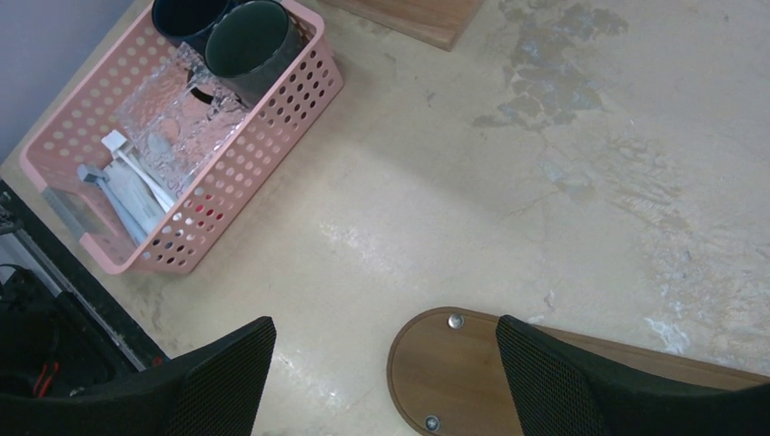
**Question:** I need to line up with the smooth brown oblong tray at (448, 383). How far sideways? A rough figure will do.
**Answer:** 5 cm right

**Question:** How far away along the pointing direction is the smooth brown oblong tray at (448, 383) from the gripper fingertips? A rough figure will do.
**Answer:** 6 cm

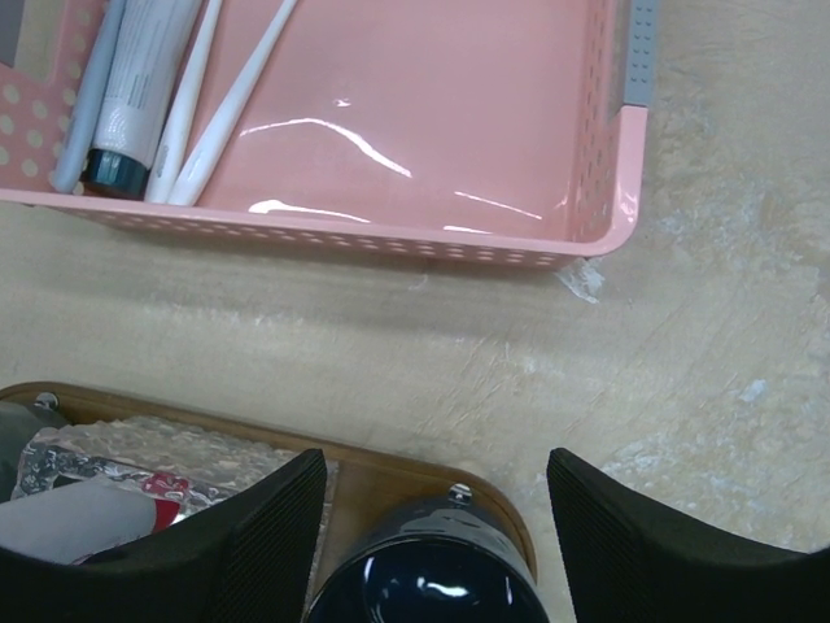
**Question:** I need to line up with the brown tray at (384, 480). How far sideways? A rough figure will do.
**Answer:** 3 cm left

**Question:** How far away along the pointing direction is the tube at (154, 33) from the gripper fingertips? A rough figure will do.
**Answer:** 25 cm

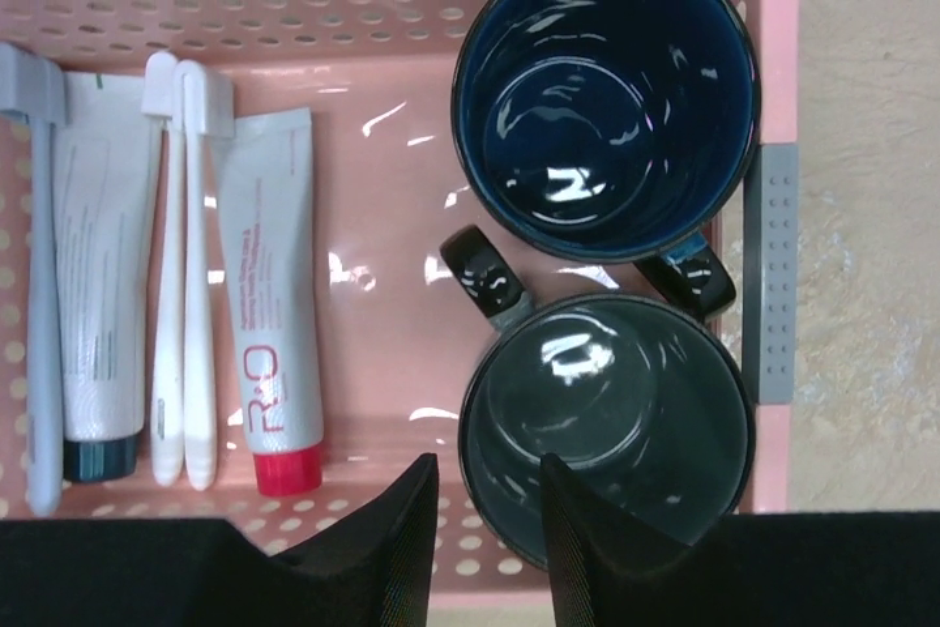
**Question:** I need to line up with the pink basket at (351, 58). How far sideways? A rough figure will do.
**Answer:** 6 cm left

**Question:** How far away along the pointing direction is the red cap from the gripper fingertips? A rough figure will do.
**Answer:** 5 cm

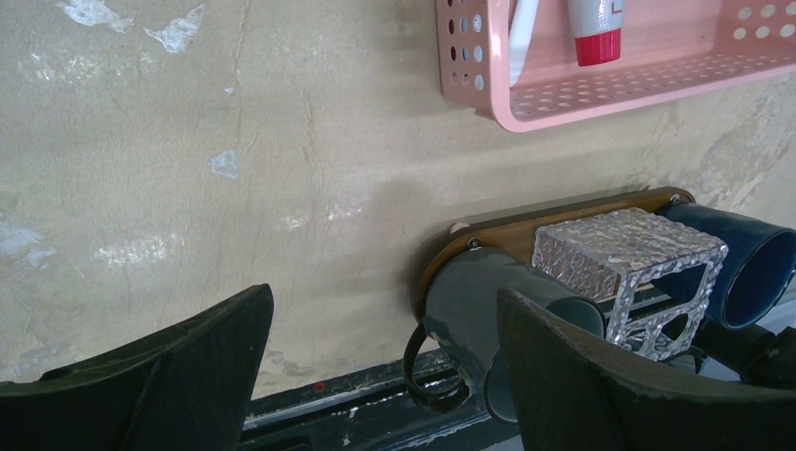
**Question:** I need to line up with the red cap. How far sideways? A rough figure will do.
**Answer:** 14 cm right

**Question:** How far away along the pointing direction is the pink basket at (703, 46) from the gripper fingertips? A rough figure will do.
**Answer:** 27 cm

